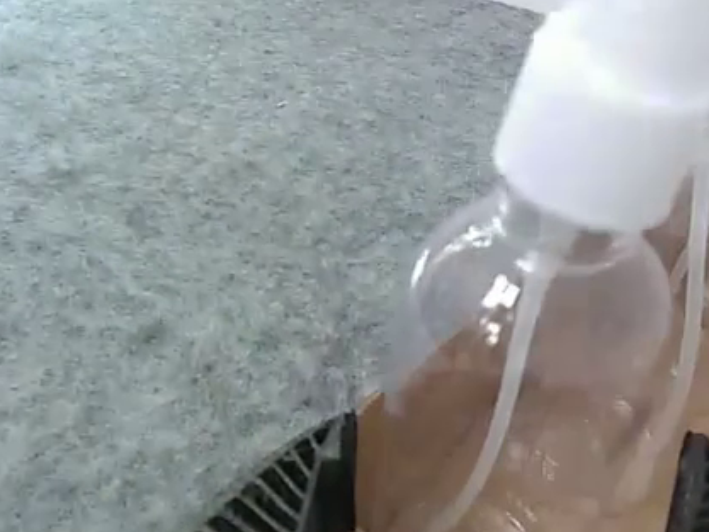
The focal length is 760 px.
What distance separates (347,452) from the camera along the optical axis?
0.12 meters

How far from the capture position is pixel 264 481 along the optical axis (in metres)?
0.11

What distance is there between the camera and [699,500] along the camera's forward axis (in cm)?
9.9

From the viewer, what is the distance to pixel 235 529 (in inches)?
4.00

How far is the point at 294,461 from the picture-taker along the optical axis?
116 mm
